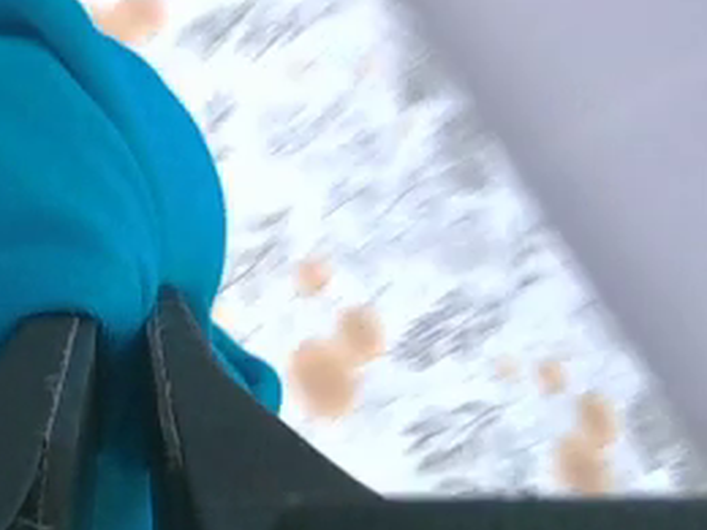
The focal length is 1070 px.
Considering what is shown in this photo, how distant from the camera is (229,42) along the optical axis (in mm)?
582

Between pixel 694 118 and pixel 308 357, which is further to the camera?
pixel 694 118

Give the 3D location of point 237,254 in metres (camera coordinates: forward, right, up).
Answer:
(0.521, -0.057, 0.005)

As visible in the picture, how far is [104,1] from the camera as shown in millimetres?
528

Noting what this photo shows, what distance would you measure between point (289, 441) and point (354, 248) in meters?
0.493

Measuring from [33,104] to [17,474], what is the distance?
0.274 ft

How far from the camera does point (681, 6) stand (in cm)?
66.4

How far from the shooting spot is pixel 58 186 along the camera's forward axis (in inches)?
5.47

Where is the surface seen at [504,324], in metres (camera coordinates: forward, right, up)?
(0.641, 0.082, -0.033)

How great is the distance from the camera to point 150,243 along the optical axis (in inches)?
5.56

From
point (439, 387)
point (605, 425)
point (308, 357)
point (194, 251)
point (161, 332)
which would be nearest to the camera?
point (161, 332)

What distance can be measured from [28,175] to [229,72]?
1.447 ft

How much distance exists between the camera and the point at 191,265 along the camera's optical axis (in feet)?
0.506

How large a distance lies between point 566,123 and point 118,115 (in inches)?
23.62

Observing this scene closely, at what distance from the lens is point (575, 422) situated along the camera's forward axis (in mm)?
648

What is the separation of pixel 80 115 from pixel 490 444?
47.0 centimetres

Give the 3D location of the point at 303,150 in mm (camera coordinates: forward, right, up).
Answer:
(587, -28, 62)

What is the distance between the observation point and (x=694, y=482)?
27.72 inches

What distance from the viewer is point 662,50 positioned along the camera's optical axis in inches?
26.71

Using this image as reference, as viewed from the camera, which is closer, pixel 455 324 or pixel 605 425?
pixel 455 324

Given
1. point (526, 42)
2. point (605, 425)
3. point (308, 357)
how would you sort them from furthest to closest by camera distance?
point (526, 42)
point (605, 425)
point (308, 357)

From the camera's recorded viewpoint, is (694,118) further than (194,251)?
Yes

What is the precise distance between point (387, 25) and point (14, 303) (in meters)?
0.590
